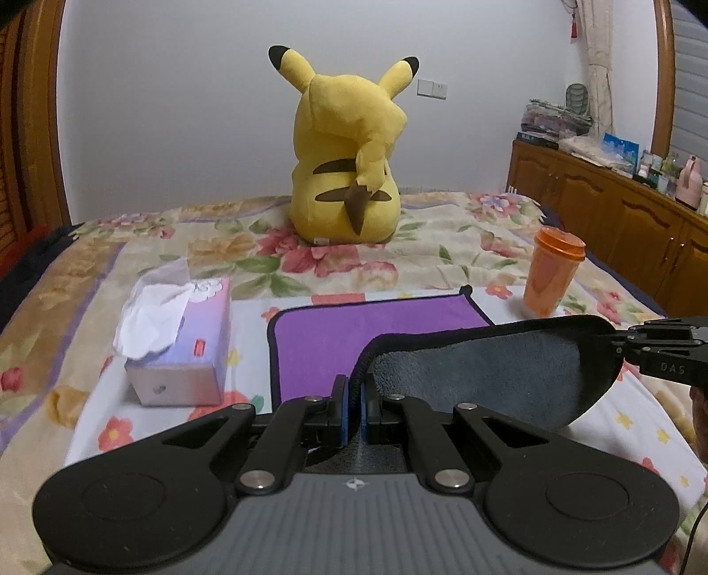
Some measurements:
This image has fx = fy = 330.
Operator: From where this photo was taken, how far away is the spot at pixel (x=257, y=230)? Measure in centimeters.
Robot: 70.2
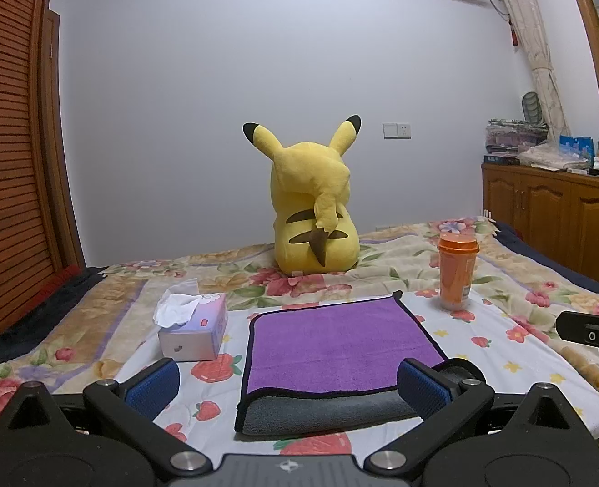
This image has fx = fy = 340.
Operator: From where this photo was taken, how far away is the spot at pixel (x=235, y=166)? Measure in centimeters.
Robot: 181.3
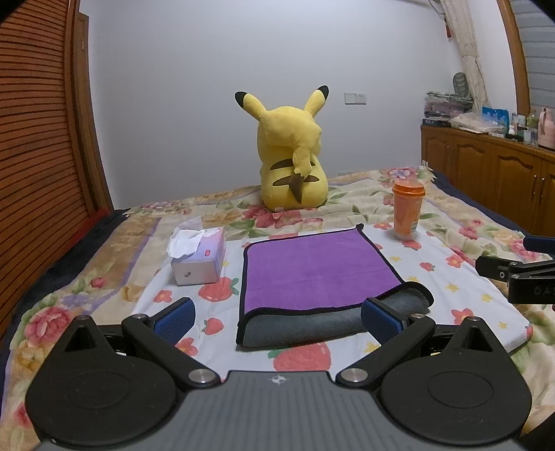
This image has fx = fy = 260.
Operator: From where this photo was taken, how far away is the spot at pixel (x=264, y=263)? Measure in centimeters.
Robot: 53.4
